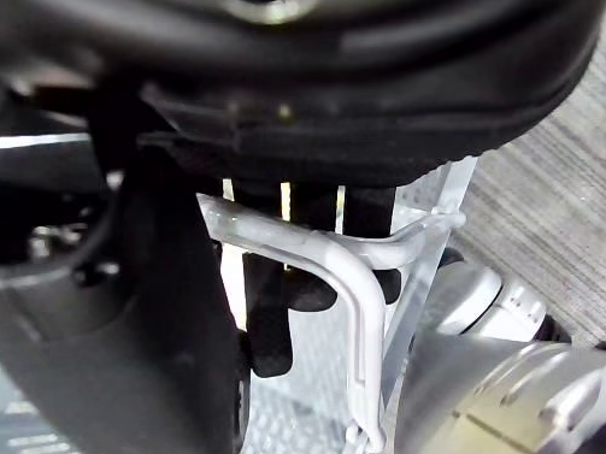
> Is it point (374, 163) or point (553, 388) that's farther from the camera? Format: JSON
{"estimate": "point (553, 388)"}
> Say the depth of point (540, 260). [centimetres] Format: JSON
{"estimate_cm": 54.5}
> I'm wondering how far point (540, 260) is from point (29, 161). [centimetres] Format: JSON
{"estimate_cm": 64.5}
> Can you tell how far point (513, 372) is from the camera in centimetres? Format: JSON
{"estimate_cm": 15.2}
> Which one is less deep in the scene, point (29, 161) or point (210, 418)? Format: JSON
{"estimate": "point (29, 161)"}
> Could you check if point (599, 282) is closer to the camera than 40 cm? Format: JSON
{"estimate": false}
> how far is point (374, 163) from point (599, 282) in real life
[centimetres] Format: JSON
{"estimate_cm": 64.9}
